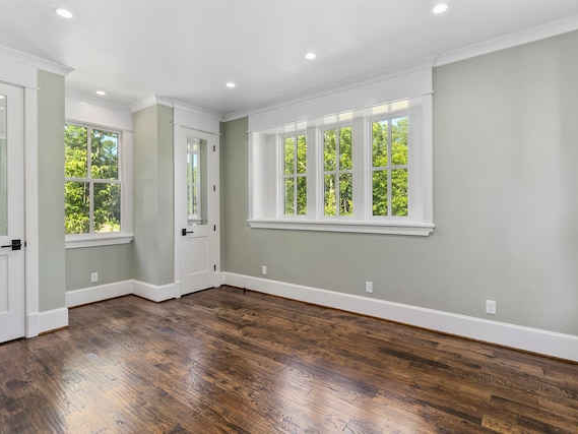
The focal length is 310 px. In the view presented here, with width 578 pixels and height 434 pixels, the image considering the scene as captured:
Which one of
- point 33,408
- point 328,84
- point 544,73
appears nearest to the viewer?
point 33,408

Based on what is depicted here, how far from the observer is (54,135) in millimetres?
3249

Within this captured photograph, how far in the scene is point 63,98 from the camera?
10.8 ft

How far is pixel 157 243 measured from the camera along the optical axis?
4210mm

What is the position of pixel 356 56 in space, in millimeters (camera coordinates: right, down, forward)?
(652, -1559, 3043)

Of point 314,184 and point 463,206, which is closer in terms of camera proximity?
point 463,206

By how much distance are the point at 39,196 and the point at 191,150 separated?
200 centimetres

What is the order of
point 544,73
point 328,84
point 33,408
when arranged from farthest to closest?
point 328,84 > point 544,73 > point 33,408

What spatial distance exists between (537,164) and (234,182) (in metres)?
3.77

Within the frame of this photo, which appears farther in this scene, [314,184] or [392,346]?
[314,184]

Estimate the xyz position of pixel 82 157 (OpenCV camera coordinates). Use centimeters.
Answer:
(-270, -78, 413)

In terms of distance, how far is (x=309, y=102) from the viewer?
4.01 m

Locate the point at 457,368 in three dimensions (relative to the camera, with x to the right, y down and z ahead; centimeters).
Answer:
(130, 117, 241)

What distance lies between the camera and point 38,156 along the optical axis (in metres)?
3.13

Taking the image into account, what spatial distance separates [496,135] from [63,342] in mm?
4401

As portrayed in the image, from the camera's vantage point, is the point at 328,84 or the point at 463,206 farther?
the point at 328,84

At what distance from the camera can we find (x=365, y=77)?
137 inches

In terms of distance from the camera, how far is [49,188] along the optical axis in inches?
127

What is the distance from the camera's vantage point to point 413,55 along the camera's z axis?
3.03 m

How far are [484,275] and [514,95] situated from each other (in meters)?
1.62

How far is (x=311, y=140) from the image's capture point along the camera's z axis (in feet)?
13.9

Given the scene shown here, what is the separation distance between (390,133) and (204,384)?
3.10m

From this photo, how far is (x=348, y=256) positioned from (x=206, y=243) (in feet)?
7.39
